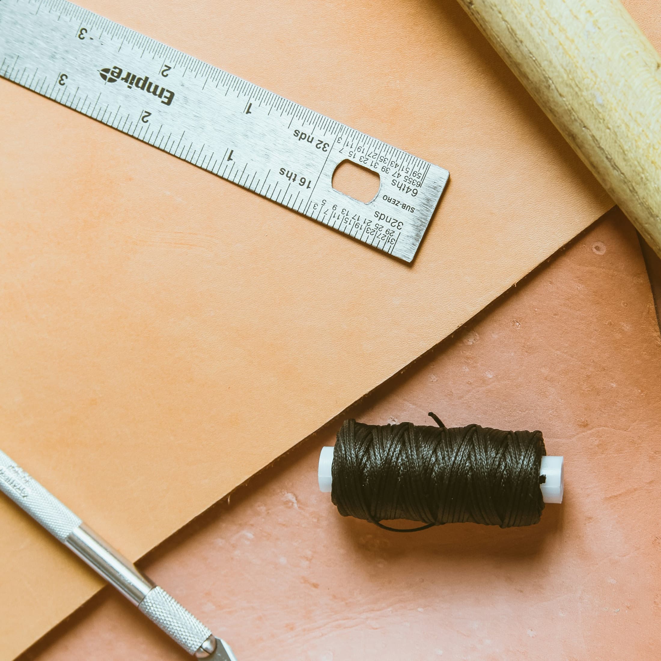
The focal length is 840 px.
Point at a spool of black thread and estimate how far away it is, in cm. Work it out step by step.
Position in the image: (440, 474)
Edges: (319, 469), (560, 479)
Size in pixels = sqrt((560 - 319)^2 + (479 - 469)^2) = 241 px
Actual size ≈ 6.2 cm
Distance from the camera = focal length * actual size / size in pixels = 840 * 6.2 / 241 = 21.6 cm
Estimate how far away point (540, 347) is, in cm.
23.2
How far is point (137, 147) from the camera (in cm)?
22.9
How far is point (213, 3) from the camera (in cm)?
22.8
